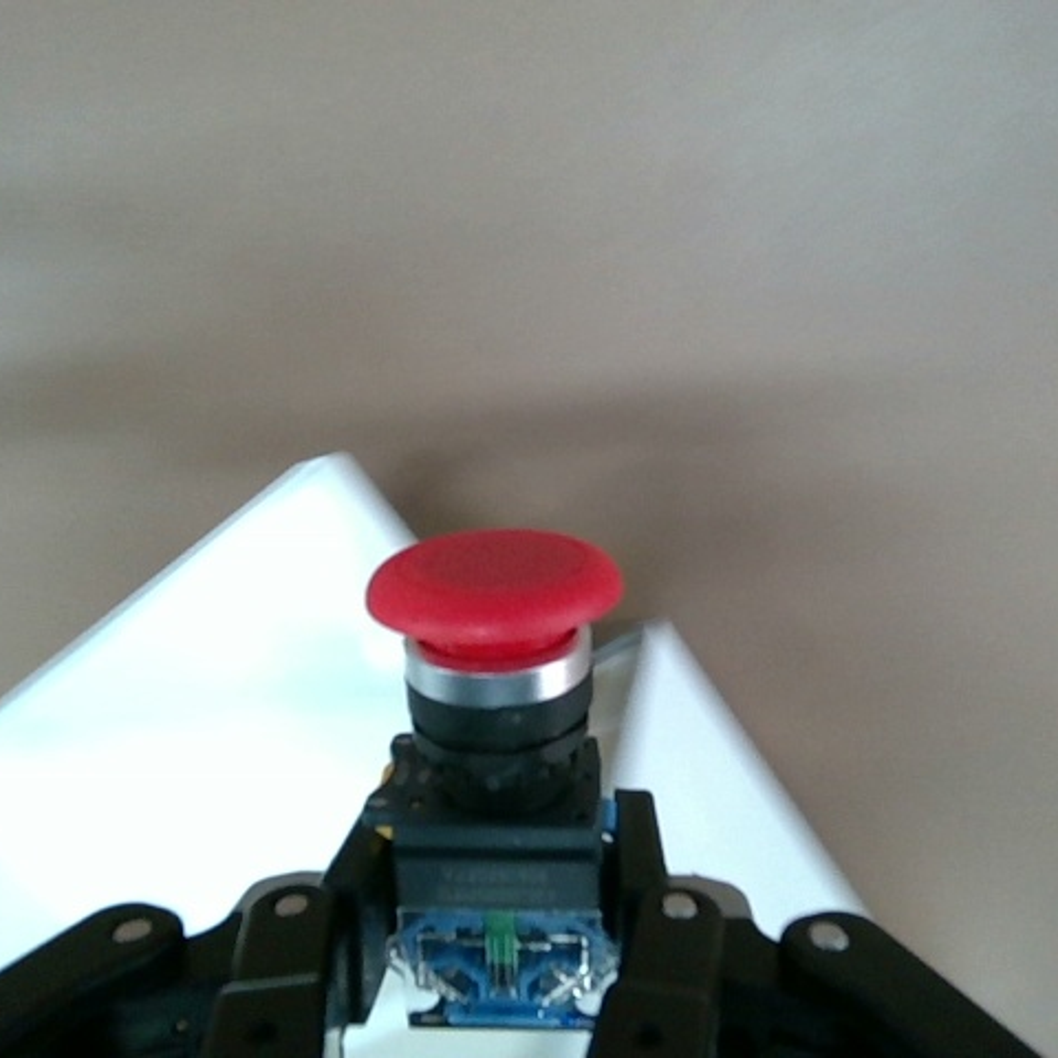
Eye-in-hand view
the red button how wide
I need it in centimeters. Roughly 3.7 cm.
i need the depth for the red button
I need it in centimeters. Roughly 12.0 cm.
